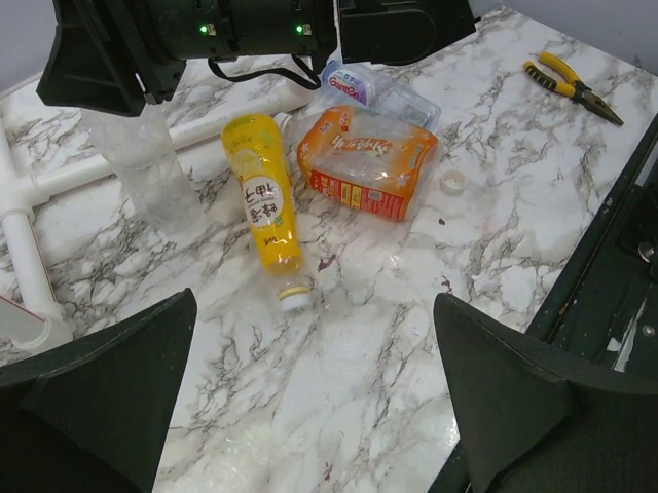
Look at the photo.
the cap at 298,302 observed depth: 42.1 cm.
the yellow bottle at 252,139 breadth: 4.9 cm.
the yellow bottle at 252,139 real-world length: 21.7 cm.
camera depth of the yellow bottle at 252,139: 42.5 cm.
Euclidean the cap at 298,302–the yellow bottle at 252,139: 17.9 cm.
